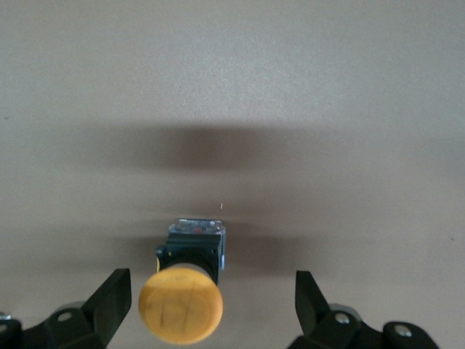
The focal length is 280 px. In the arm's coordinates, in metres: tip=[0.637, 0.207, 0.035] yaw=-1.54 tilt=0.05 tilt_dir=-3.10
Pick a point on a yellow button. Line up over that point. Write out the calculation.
Yellow button: at (179, 304)
Where the gripper would land: (215, 278)
Offset right in the image: about -0.014 m
Offset up in the image: about 0.010 m (measured in the arm's xy plane; from this camera angle, the point appears below the landing spot)
Image right, in the arm's axes = (cos(yaw), sin(yaw)) = (cos(-1.54), sin(-1.54)) = (0.031, -1.000)
Image up, in the arm's axes = (-sin(yaw), cos(yaw)) = (1.000, 0.031)
Move = offset right * image right + offset up * image up = -0.014 * (0.031, -1.000) + 0.010 * (1.000, 0.031) = (0.010, 0.014) m
Target = tip + move = (0.637, 0.207) + (0.010, 0.014) = (0.647, 0.221) m
Length of the move = sqrt(0.010^2 + 0.014^2) = 0.017 m
Lined up already (within 0.02 m)? 0.017 < 0.02, so yes
